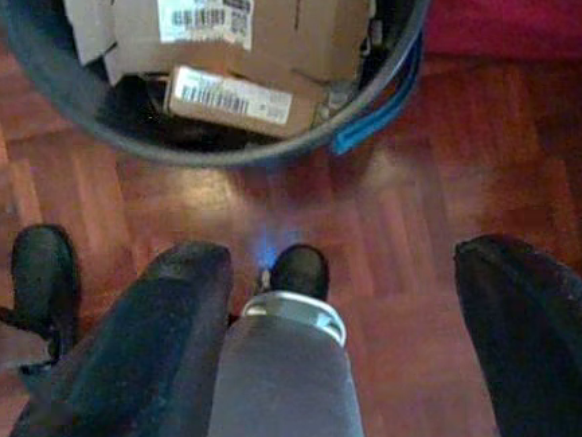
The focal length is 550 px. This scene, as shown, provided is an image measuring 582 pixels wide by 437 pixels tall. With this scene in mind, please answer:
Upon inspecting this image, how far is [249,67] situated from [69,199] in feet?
1.07

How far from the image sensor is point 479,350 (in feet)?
0.30

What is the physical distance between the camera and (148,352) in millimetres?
63

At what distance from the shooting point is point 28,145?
684mm

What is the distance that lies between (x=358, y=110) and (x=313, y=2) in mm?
119

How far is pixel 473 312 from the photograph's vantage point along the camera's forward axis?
3.72 inches

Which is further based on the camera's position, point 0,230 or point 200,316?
point 0,230

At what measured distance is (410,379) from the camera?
649 mm

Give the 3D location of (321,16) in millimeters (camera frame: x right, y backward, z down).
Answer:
(25, -444, -165)

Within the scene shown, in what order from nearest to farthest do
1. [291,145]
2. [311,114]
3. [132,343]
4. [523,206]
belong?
[132,343]
[291,145]
[311,114]
[523,206]

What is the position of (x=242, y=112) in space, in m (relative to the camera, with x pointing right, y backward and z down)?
(-0.042, -0.473, -0.091)

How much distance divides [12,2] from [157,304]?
40.8cm

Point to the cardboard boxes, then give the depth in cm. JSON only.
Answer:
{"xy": [225, 10], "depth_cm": 47.4}

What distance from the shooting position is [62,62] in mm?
437

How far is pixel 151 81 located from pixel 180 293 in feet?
1.54

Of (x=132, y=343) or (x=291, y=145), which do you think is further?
(x=291, y=145)

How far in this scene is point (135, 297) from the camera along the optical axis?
7.3 cm

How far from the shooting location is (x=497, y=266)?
84 millimetres
